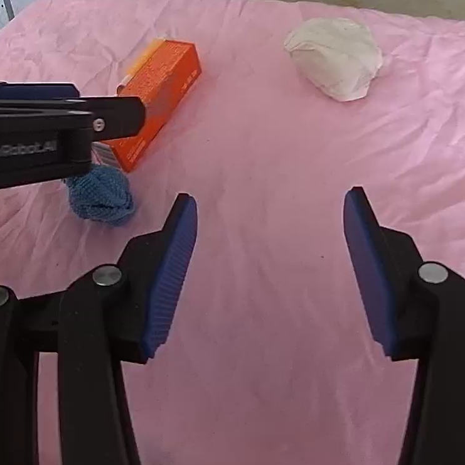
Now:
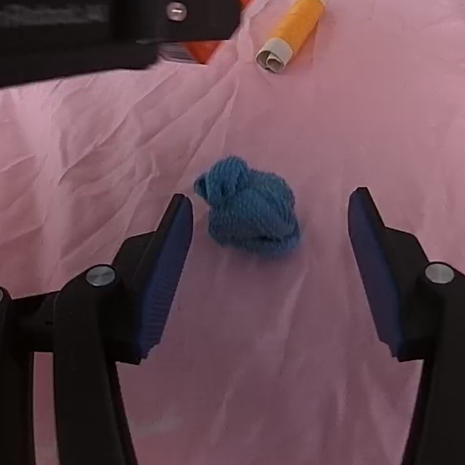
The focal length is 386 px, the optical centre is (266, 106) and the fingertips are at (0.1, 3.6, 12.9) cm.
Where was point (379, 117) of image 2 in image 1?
[201, 126]
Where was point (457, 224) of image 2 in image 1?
[251, 196]
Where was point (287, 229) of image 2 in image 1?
[119, 202]
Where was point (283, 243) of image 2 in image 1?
[115, 210]
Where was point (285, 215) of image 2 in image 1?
[118, 193]
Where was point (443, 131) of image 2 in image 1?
[250, 130]
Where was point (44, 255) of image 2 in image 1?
out of view
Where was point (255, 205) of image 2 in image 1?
[90, 182]
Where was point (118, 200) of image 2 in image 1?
[22, 201]
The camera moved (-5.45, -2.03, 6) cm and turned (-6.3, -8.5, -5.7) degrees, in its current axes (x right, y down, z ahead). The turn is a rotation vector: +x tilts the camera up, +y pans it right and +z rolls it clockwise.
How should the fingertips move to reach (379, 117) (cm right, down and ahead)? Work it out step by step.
Match in image 1: (201, 126)
Lens distortion: small
Without the rotation = (201, 126) rotated by (6.3, 8.5, 5.7) degrees = (259, 80)
Disparity in x = 259 - 379 = -120 px
Pixels from centre = 259 - 266 = -7 px
Depth = (focal length · move right - pixels from centre · move ahead) / disparity = (386 · (-5.45) - (-7) · 6) / (-120) = (-2103.7 - (-42)) / (-120) = -2061.7 / (-120) = 17.2 cm
Right of the camera ≈ 5.2 cm
Down from the camera ≈ 0.5 cm
Offset = (right, down, depth) - fingertips = (5.2, 0.5, 17.2) - (0.1, 3.6, 12.9) = (5.1, -3.1, 4.3) cm
Between the fingers? no
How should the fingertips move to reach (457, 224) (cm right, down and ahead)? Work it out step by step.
Match in image 1: (251, 196)
Lens distortion: too large to triangulate
Estimated depth ≈ 12.7 cm
Right of the camera ≈ 7.1 cm
Down from the camera ≈ 4.4 cm
Offset = (right, down, depth) - fingertips = (7.1, 4.4, 12.7) - (0.1, 3.6, 12.9) = (7.0, 0.8, -0.2) cm
Between the fingers? no
